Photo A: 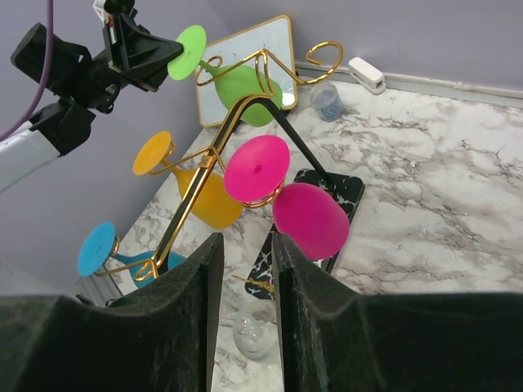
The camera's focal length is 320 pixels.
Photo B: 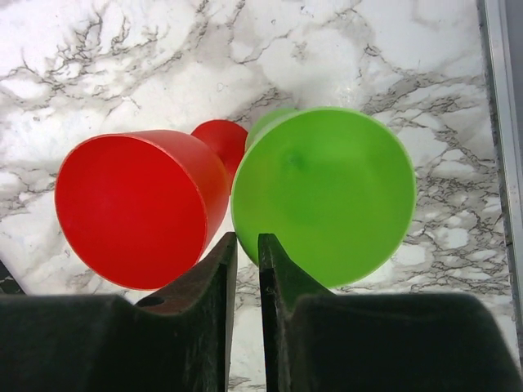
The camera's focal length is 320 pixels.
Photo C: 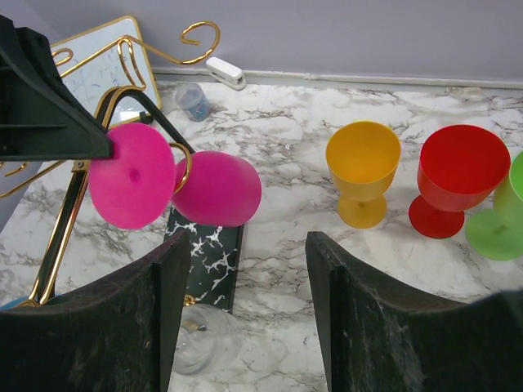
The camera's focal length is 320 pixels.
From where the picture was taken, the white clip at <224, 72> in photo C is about 67.2 centimetres away.
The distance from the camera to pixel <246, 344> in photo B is 37.4 centimetres.
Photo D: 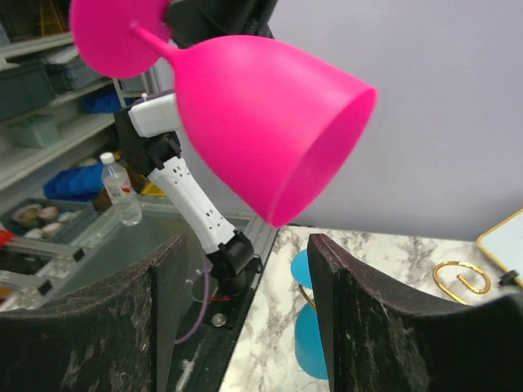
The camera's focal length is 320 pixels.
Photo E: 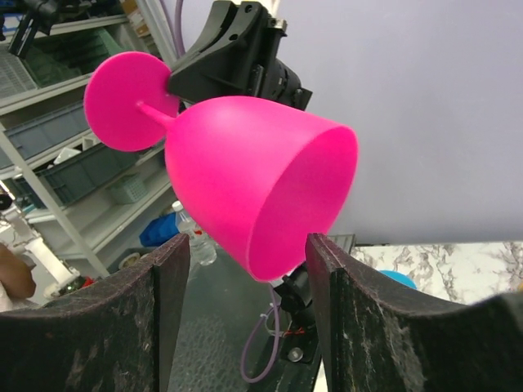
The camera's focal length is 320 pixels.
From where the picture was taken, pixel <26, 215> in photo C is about 70.9 centimetres away.
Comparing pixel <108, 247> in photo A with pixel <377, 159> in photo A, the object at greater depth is pixel <377, 159> in photo A.
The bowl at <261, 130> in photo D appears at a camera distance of 13.2 centimetres.
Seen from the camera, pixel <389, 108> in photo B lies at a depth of 28.4 centimetres.
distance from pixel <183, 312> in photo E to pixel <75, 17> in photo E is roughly 226.9 centimetres
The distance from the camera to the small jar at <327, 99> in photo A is 65.5 centimetres.
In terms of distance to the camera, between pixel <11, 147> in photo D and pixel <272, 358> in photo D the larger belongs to pixel <11, 147> in photo D.
